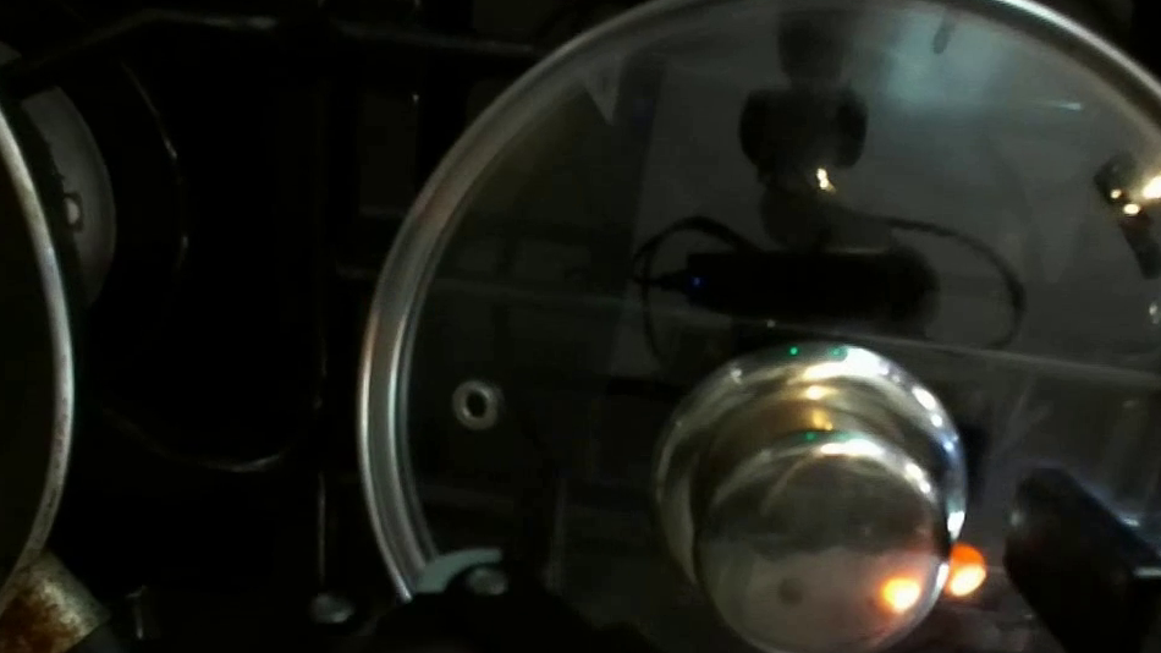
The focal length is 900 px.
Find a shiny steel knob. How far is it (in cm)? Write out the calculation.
Position in the image: (809, 456)
Edge pixels: (717, 370), (920, 619)
Apparent size = sqrt((920 - 717)^2 + (619 - 370)^2) = 321 px
True size: about 6.0 cm
Depth = focal length * true size / apparent size = 900 * 6.0 / 321 = 16.8 cm
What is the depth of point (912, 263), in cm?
18.9
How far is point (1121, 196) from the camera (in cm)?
17.8
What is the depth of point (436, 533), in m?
0.22
